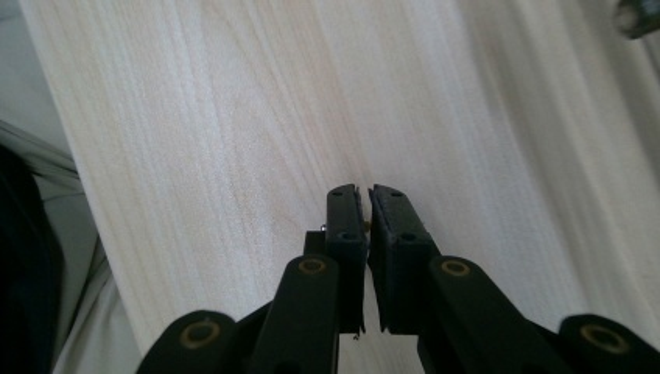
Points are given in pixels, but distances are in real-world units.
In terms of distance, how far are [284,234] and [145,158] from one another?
2.37 inches

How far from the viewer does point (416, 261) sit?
0.069m

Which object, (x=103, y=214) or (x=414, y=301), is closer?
(x=414, y=301)

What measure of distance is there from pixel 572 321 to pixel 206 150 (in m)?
0.117

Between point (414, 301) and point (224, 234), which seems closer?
point (414, 301)

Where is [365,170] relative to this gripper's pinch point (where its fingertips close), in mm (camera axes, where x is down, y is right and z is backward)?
(-12, 4, -10)

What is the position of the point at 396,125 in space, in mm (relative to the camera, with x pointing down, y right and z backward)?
(-22, 24, -121)

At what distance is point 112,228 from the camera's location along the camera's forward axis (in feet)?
0.424

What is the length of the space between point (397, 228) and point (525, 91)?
82 mm

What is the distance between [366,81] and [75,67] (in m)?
0.112

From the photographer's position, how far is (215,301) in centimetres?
12.7

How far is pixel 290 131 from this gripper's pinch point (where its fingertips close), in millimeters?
37

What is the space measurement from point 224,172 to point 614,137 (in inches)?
5.43

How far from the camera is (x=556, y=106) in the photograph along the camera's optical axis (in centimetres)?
11.7

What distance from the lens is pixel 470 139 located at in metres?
0.120

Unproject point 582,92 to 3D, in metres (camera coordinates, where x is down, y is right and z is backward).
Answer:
(-0.033, 0.088, -0.116)

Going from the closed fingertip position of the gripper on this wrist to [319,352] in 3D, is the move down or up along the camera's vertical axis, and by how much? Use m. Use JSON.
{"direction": "down", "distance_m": 0.017}

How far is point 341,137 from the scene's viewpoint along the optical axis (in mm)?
123

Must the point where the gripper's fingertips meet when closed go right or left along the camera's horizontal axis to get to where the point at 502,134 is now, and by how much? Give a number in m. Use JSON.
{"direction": "right", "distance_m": 0.052}

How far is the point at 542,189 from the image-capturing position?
0.118 meters

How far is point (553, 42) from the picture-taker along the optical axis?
0.117m

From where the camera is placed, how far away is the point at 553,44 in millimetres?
117

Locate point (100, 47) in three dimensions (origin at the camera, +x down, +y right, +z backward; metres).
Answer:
(-0.053, -0.088, -0.128)

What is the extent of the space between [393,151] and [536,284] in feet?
0.226
